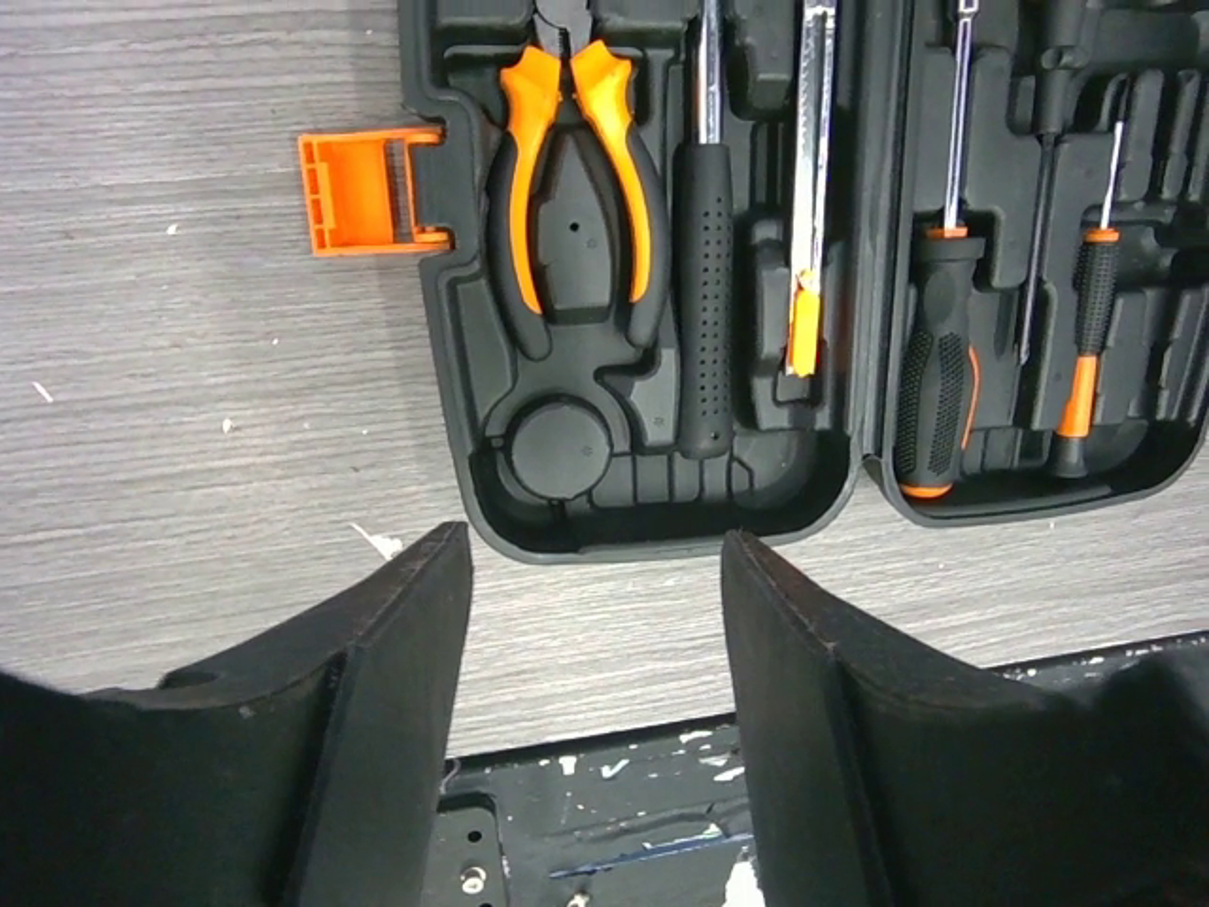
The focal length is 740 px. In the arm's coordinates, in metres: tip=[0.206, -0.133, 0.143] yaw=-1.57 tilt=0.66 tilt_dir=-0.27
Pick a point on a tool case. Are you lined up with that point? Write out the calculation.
Tool case: pixel (573, 471)
Going straight down, the gripper lands at: (531, 426)
Gap right in the image ≈ 0.015 m
Gap up in the image ≈ -0.017 m
Image right, in the arm's axes = (cos(yaw), sin(yaw)) = (cos(-1.57), sin(-1.57)) = (0.001, -1.000)
Image up, in the arm's axes = (-sin(yaw), cos(yaw)) = (1.000, 0.001)
Move = gap right * image right + gap up * image up = 0.015 * (0.001, -1.000) + (-0.017) * (1.000, 0.001) = (-0.017, -0.015) m
Goal = tip + move = (0.206, -0.133) + (-0.017, -0.015) = (0.189, -0.148) m
Distance to move = sqrt((-0.017)^2 + (-0.015)^2) = 0.023 m
Lined up (within 0.02 m)? 0.023 >= 0.02, so no
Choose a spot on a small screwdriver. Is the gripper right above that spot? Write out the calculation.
Small screwdriver: pixel (1102, 240)
Going straight down, the gripper lands at: (531, 426)
Gap right in the image ≈ 0.207 m
Gap up in the image ≈ 0.066 m
Image right, in the arm's axes = (cos(yaw), sin(yaw)) = (cos(-1.57), sin(-1.57)) = (0.001, -1.000)
Image up, in the arm's axes = (-sin(yaw), cos(yaw)) = (1.000, 0.001)
Move = gap right * image right + gap up * image up = 0.207 * (0.001, -1.000) + 0.066 * (1.000, 0.001) = (0.066, -0.207) m
Goal = tip + move = (0.206, -0.133) + (0.066, -0.207) = (0.272, -0.340) m
Distance to move = sqrt(0.066^2 + (-0.207)^2) = 0.217 m
Lined up (within 0.02 m)? 0.217 >= 0.02, so no
